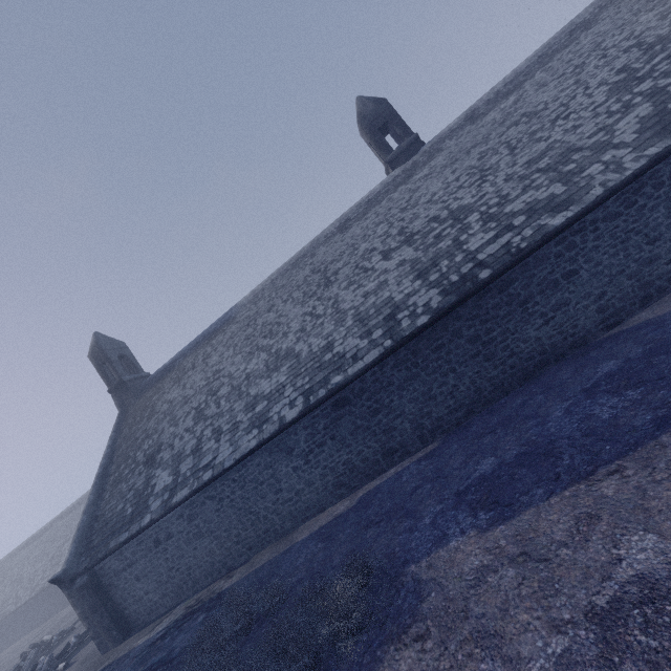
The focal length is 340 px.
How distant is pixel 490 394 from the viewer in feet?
30.1

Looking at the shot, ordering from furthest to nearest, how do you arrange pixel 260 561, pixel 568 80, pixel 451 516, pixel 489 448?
pixel 568 80 > pixel 260 561 > pixel 489 448 > pixel 451 516

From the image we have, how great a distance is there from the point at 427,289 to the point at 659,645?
322 inches

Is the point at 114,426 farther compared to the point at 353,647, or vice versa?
the point at 114,426

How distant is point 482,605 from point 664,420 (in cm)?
359

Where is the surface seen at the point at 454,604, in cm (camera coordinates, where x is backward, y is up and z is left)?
(-430, -345, -153)

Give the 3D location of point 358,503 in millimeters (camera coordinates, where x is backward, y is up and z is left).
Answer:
(-9172, -4600, -616)

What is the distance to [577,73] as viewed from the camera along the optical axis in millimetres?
11789

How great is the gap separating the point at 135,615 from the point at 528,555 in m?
14.4

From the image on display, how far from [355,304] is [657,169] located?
27.6ft

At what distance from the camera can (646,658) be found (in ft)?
8.79

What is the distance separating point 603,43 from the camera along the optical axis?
11.9 m

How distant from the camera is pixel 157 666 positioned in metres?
8.32

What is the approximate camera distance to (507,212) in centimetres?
978

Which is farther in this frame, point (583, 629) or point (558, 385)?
point (558, 385)

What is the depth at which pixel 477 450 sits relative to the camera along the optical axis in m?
7.48

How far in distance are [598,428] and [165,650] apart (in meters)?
11.6

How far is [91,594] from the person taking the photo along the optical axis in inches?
472

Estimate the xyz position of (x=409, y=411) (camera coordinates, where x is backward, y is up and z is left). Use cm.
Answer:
(-964, -218, -212)

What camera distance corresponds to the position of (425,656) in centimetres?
393

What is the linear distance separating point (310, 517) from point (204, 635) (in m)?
3.98

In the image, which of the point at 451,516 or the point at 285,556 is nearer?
the point at 451,516

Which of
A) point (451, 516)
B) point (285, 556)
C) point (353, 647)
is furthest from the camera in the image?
point (285, 556)
